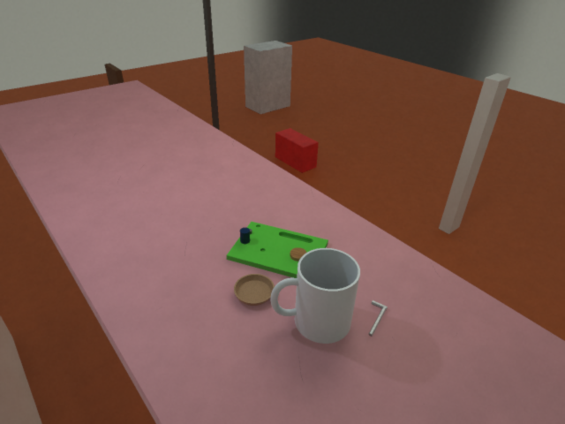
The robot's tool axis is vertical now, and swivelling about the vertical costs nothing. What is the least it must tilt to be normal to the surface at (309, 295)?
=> 90°
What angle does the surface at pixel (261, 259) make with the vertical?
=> 89°
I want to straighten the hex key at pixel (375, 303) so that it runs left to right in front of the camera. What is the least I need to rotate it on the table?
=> 58°
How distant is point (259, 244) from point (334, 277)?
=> 0.177 meters
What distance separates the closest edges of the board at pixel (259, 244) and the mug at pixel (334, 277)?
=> 0.036 meters
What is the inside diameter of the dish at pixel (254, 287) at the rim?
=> 0.059 meters
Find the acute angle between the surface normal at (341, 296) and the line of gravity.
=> 90°
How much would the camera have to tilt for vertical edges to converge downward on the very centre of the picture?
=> 55°
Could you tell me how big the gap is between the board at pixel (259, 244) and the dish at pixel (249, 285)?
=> 0.023 meters
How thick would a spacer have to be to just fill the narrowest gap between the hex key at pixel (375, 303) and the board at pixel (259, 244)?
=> 0.101 meters
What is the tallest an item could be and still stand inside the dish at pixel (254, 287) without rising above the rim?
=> 0.009 meters
